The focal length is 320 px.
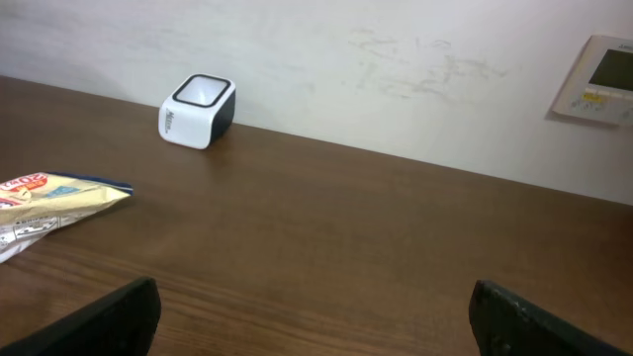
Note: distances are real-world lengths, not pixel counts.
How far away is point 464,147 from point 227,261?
1.561ft

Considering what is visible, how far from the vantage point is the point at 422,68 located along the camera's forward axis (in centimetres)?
54.0

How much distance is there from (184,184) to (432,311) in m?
0.333

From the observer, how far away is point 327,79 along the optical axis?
22.56 inches

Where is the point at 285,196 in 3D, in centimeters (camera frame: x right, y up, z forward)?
(-3.9, -2.7, 44.1)

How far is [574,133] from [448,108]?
0.217 metres

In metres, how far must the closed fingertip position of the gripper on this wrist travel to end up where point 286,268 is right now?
0.241

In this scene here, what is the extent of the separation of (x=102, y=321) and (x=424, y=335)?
28.1cm

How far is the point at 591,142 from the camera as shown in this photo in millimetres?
552

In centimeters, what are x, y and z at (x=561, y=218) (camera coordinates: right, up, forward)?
(39.9, -6.6, 51.2)

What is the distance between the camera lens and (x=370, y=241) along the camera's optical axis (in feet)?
1.265

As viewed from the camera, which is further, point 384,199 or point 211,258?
point 384,199

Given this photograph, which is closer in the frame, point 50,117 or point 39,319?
point 39,319

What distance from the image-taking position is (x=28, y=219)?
279 millimetres

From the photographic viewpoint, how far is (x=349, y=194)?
0.471 m

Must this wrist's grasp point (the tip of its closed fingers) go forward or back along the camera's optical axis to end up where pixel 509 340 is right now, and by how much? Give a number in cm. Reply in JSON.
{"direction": "back", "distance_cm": 1.8}

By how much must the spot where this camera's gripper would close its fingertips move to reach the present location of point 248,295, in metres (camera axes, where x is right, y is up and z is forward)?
(-0.059, -0.073, 0.196)

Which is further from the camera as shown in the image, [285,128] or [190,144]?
[285,128]

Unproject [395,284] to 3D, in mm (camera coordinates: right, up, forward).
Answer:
(85, -112, 333)

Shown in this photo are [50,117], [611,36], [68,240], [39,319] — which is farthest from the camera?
[50,117]

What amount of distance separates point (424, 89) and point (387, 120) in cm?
8.2

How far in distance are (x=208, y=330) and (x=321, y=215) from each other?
0.659 ft

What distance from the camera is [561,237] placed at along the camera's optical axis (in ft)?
1.516

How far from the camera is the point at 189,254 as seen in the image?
321mm

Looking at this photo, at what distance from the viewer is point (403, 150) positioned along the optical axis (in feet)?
2.017

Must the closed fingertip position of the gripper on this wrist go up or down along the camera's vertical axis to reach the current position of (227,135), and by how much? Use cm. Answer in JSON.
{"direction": "up", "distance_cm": 10.8}

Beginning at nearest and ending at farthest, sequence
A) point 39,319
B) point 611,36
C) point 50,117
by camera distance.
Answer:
1. point 39,319
2. point 611,36
3. point 50,117
